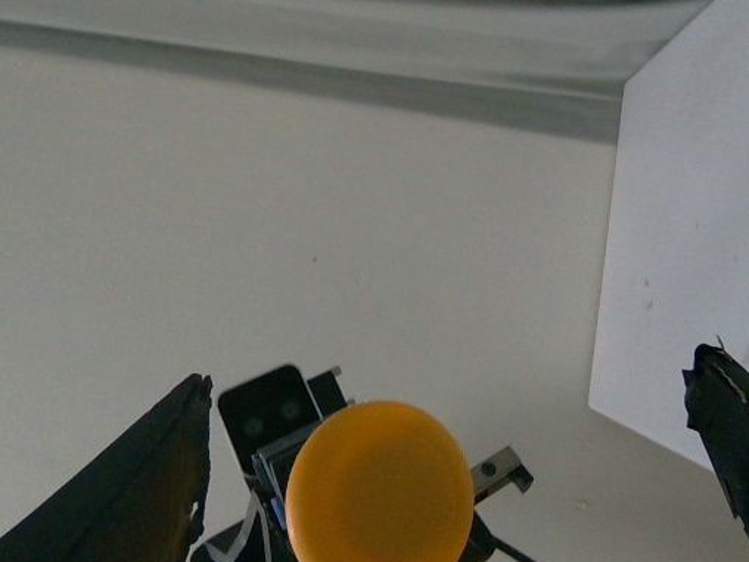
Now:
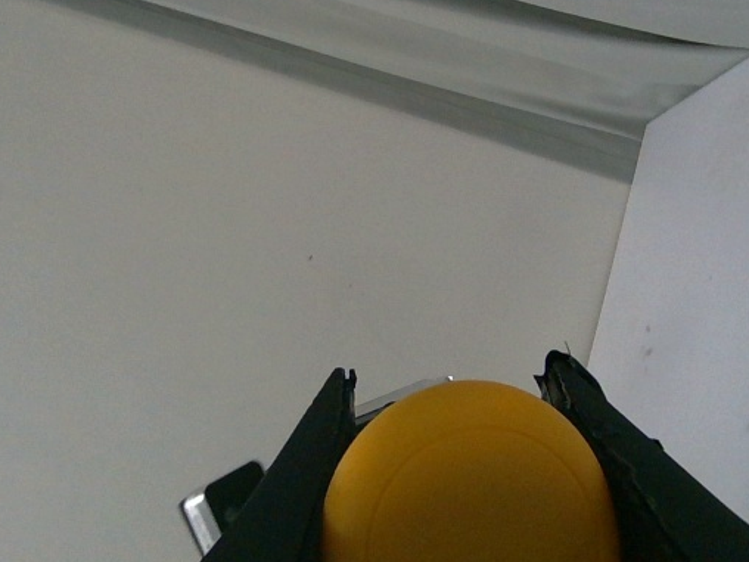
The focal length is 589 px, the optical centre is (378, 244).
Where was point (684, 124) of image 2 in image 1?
[660, 79]
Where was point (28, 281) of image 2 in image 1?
[56, 315]
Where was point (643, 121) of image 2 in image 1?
[621, 81]
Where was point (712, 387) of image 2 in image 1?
[709, 330]
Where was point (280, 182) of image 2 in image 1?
[279, 190]
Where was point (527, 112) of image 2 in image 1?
[507, 90]
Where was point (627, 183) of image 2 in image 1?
[613, 145]
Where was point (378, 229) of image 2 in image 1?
[378, 222]
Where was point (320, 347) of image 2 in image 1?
[338, 342]
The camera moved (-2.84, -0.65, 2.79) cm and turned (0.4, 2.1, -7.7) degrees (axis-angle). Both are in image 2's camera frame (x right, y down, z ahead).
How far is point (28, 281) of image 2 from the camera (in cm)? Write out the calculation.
Same point in image 1: (56, 315)
Lens distortion: small
Corrected for the turn = (56, 315) rotated by (-0.4, -2.1, 7.7) degrees = (20, 274)
Disparity in x = 20 − 28 = -8 px, too small to triangulate
Estimated depth ≈ 82.9 cm
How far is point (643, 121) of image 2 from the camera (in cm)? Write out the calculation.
Same point in image 1: (621, 81)
Lens distortion: small
Corrected for the turn = (621, 81) rotated by (-0.4, -2.1, 7.7) degrees = (615, 120)
Disparity in x = 615 − 643 = -28 px
Pixels from centre = 615 − 378 = 237 px
Depth = (focal length × move right − pixels from centre × move ahead) ÷ disparity = (589 × (-2.84) − 237 × 2.79) ÷ (-28) = (-1672.76 − 661.23) ÷ (-28) = -2333.99 ÷ (-28) = 83.4 cm
